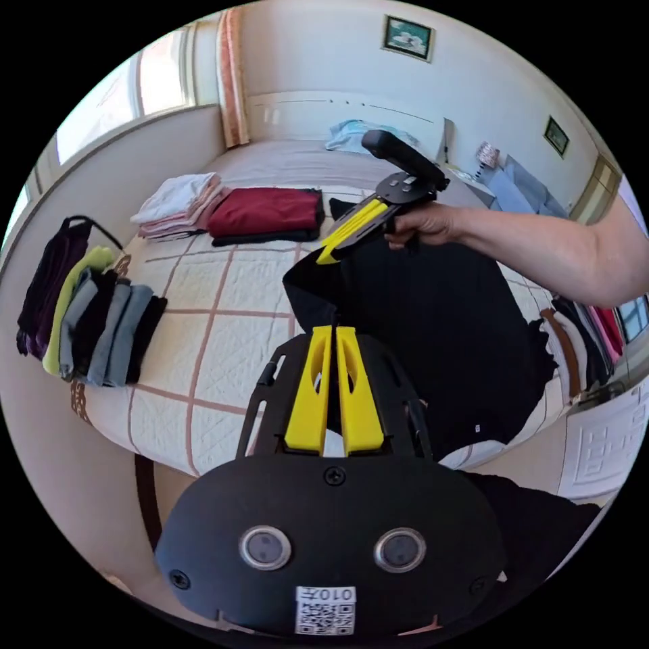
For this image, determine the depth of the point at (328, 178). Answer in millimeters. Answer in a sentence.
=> The distance between the lens and the point at (328, 178) is 745 mm.
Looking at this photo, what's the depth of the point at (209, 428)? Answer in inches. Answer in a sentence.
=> The camera sees the point at (209, 428) at a depth of 11.1 in.
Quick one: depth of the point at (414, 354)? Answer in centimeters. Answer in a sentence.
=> Along the camera's viewing axis, the point at (414, 354) is 36.6 cm out.
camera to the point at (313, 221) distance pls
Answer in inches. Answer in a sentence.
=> In this image, the depth of the point at (313, 221) is roughly 18.1 in.
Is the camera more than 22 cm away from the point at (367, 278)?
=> Yes.
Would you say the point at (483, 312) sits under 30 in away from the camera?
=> Yes.
